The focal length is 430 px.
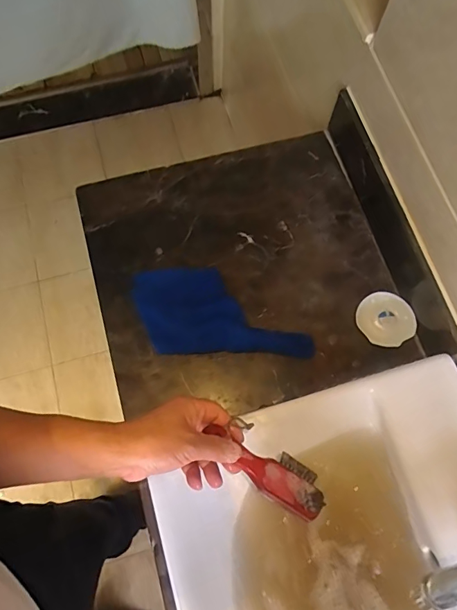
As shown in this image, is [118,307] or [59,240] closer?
[118,307]

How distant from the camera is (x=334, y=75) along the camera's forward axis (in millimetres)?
1477

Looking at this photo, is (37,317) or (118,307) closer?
(118,307)

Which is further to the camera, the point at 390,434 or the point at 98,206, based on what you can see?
the point at 98,206

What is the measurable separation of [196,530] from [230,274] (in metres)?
0.397

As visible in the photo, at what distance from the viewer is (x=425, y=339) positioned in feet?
2.323

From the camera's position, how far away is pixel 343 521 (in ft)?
1.808

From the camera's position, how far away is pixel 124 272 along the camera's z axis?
2.514 ft

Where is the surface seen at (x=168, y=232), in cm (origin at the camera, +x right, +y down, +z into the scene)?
(-10.8, -13.1, 77.5)

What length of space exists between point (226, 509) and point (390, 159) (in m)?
0.605

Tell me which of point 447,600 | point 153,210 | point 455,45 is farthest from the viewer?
point 153,210

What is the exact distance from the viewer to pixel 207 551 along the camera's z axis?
0.538 meters

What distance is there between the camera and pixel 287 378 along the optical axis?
0.693 m

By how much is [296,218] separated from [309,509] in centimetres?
49.5

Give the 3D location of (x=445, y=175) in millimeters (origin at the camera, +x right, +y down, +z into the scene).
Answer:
(298, -178, 587)

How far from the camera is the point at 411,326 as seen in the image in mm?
710

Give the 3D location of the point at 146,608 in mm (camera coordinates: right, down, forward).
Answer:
(-219, 808, 1141)

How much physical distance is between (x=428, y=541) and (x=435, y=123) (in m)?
0.551

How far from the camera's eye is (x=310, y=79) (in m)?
1.504

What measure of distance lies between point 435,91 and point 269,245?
1.101 feet

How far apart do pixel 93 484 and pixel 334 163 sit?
41.42 inches

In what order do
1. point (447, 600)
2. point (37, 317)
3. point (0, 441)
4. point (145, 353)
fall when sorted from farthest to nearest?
point (37, 317) > point (145, 353) > point (447, 600) > point (0, 441)

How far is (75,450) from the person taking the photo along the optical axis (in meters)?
0.410
